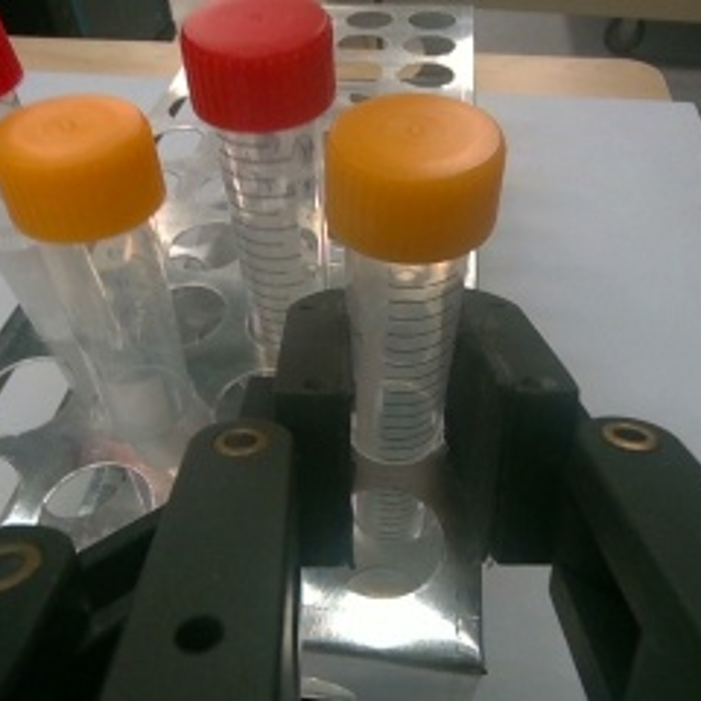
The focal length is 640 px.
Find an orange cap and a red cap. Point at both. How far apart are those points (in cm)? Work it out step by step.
Orange cap: at (416, 144), depth ≈ 6.2 cm
Red cap: at (255, 45), depth ≈ 8.1 cm
Gap across the image ≈ 2.7 cm
Depth gap = 8.1 − 6.2 = 1.9 cm
Distance = √(gap across the image² + depth gap²) = √(2.7² + 1.9²) = 3.3 cm
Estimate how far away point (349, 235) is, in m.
0.066
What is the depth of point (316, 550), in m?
0.083
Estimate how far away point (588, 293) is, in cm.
24.6
